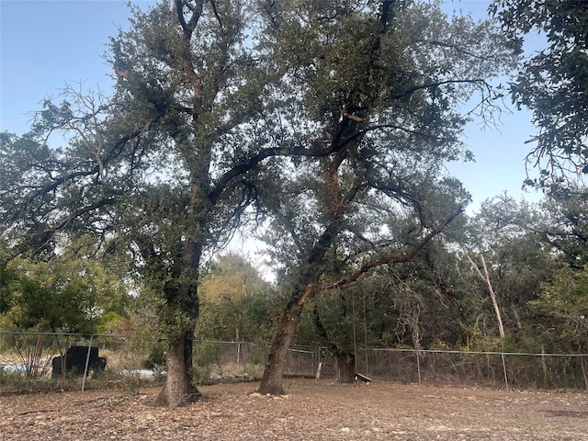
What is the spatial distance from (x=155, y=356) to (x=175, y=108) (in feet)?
23.8

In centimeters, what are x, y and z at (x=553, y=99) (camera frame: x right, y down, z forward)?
(299, -139, 526)

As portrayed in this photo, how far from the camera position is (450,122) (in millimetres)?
10984

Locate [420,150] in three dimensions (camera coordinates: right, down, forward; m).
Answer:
(3.30, -1.84, 11.91)

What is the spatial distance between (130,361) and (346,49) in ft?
33.1

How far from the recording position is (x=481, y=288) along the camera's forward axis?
80.4 ft

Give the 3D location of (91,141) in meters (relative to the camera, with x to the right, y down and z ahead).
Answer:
(-4.36, -1.71, 9.83)

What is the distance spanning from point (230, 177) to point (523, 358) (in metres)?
13.9

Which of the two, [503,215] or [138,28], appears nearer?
[138,28]

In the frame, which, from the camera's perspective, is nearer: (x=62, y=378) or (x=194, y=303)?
(x=194, y=303)

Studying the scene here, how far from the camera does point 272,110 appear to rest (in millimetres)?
10703

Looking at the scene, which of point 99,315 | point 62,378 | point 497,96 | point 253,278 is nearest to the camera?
point 497,96

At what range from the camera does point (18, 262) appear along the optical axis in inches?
459

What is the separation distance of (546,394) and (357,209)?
9.74m

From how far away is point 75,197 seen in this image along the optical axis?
416 inches

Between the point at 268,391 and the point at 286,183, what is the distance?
18.5 ft

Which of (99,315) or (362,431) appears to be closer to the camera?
(362,431)

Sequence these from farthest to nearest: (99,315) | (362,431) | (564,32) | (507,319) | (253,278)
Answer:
1. (253,278)
2. (507,319)
3. (99,315)
4. (362,431)
5. (564,32)

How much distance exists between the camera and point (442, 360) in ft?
62.8

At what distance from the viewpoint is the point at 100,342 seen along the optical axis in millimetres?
12836

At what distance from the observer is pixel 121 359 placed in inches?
512

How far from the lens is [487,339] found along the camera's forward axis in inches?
763

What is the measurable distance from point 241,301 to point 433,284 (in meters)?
9.56
